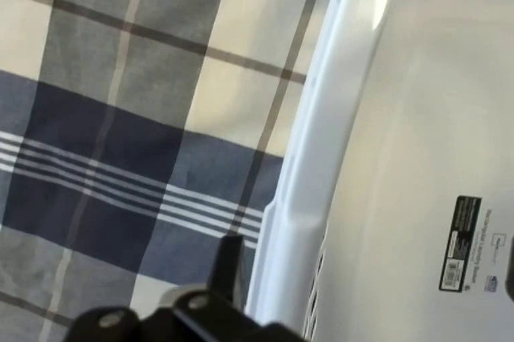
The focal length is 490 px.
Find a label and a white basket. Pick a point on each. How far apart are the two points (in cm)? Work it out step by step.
Label: at (462, 230), depth ~ 48.1 cm
White basket: at (507, 72), depth ~ 45.3 cm
Difference across the image ~ 15.1 cm
Depth difference = 48.1 - 45.3 = 2.8 cm
Total distance = sqrt(difference across the image**2 + depth difference**2) = sqrt(15.1**2 + 2.8**2) = 15.4 cm
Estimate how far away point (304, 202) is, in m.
0.221
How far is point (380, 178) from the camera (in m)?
0.474
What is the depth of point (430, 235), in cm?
48.3
